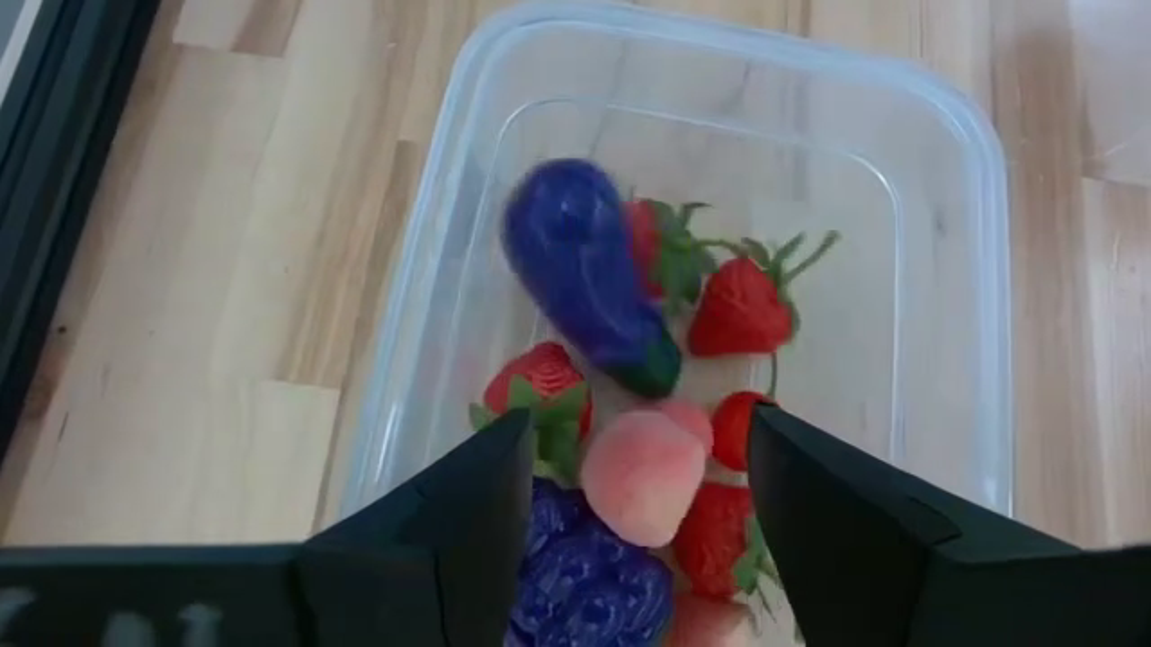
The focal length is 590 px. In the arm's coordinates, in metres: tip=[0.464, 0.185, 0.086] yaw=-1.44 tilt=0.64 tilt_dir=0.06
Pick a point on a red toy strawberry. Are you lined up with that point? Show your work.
Red toy strawberry: pixel (745, 322)
Where the gripper would land if lowered vertically: (612, 450)
Gap right in the image ~ 0.039 m
Gap up in the image ~ 0.037 m
Image right, in the arm's axes = (cos(yaw), sin(yaw)) = (cos(-1.44), sin(-1.44)) = (0.130, -0.991)
Image up, in the arm's axes = (-sin(yaw), cos(yaw)) = (0.991, 0.130)
Move = gap right * image right + gap up * image up = 0.039 * (0.130, -0.991) + 0.037 * (0.991, 0.130) = (0.042, -0.034) m
Target = tip + move = (0.464, 0.185) + (0.042, -0.034) = (0.506, 0.151) m
Length of the move = sqrt(0.042**2 + (-0.034)**2) = 0.054 m
Lined up (within 0.02 m)? 0.054 >= 0.02, so no
